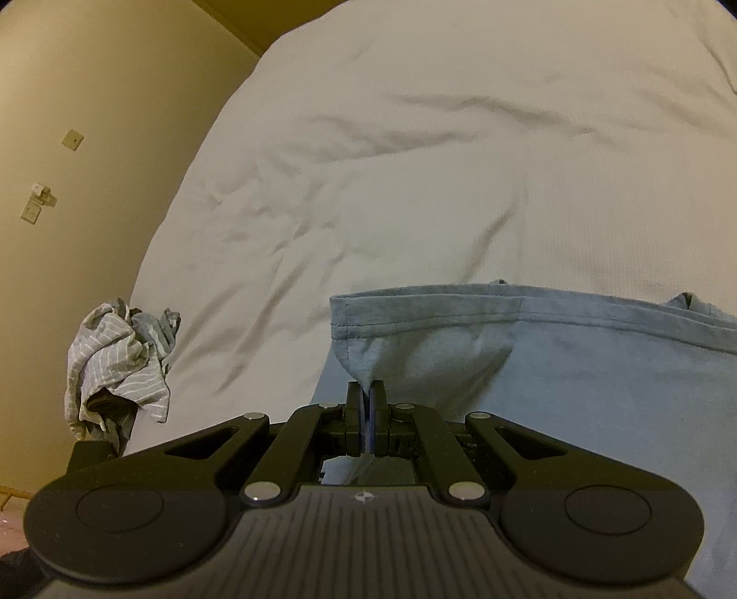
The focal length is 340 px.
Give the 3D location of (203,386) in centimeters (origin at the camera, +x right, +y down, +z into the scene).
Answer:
(-25.6, 11.1, 47.5)

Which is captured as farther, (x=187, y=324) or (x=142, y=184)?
(x=142, y=184)

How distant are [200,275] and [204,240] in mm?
76

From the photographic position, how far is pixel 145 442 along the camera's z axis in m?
0.502

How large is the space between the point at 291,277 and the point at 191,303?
0.820 ft

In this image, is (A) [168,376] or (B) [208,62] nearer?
(A) [168,376]

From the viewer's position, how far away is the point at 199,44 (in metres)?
1.186

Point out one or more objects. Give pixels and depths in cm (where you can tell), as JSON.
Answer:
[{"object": "blue shirt", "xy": [415, 337]}, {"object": "beige wall", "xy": [69, 115]}, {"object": "crumpled grey striped garment", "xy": [115, 364], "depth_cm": 47.0}]

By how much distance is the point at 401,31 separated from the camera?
1.631ft

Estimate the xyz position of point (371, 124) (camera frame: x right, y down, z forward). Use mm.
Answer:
(0, -271, 439)

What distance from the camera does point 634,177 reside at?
243 mm

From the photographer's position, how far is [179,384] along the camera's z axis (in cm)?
50.3

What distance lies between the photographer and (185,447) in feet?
0.234

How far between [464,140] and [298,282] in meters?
0.273

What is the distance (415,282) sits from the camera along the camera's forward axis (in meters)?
0.341

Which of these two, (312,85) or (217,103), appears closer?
(312,85)

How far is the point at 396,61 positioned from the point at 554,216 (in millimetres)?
397

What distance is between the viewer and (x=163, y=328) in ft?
1.898
